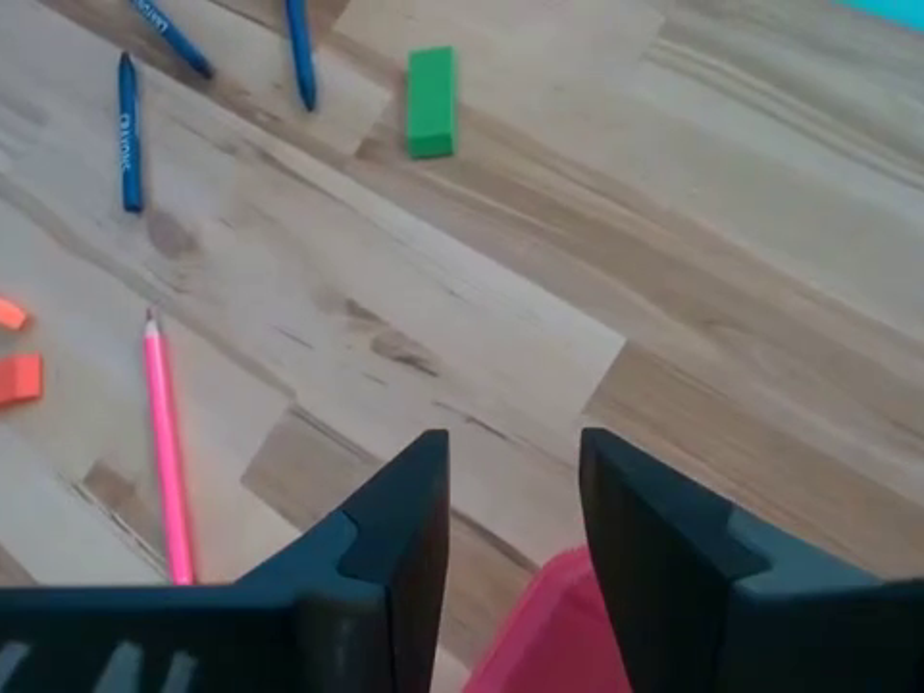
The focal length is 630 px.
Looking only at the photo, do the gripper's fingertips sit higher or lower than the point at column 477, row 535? higher
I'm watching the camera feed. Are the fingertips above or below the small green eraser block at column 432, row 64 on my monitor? below
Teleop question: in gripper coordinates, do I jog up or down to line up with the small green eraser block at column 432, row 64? up
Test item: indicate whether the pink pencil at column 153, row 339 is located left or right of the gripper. left
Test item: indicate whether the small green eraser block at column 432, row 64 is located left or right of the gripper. left
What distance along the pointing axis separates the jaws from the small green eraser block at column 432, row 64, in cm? 20.3 centimetres
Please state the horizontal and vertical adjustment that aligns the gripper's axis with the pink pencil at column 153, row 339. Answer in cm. 14.9 centimetres left, 3.8 centimetres down
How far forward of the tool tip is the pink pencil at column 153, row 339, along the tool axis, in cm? 16.3 centimetres
